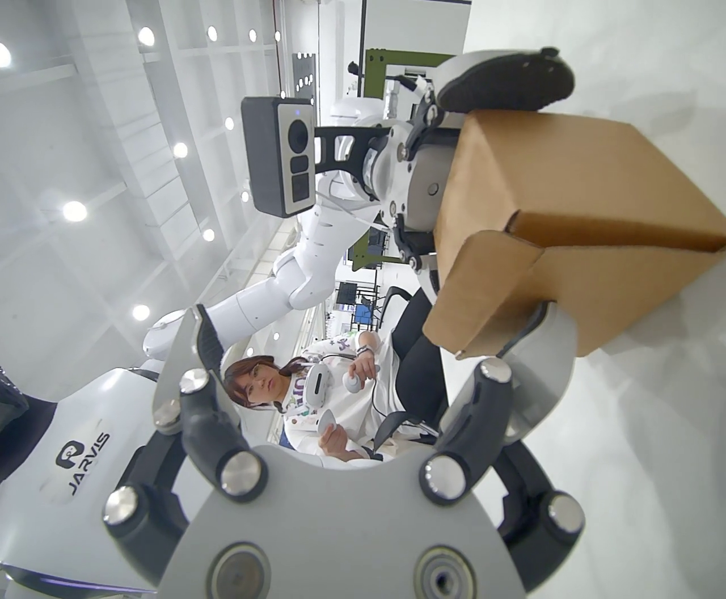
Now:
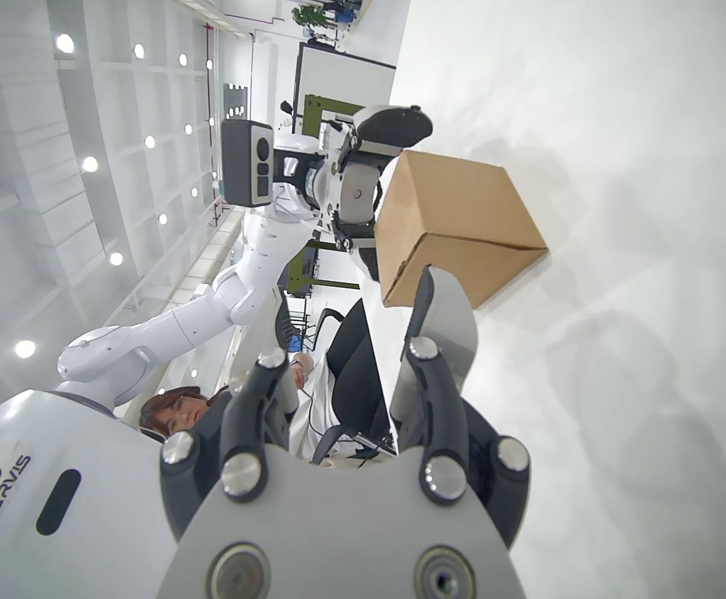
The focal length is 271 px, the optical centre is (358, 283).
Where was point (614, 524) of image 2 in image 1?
out of view
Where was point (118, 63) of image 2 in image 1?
[195, 49]
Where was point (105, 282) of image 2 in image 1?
[201, 256]
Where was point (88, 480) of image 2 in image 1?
hidden
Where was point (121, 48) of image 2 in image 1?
[196, 33]
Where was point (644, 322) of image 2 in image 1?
out of view
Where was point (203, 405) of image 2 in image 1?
[276, 374]
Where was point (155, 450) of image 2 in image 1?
hidden
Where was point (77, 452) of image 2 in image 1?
[150, 432]
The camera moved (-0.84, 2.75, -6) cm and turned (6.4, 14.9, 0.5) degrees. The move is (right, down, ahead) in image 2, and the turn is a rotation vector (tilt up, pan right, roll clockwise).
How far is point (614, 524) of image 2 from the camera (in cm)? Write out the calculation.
Same point in image 1: out of view, so can't triangulate
Estimated depth ≈ 10.1 cm
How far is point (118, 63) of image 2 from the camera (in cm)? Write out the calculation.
Same point in image 1: (195, 49)
Lens distortion: too large to triangulate
Estimated depth ≈ 362.6 cm
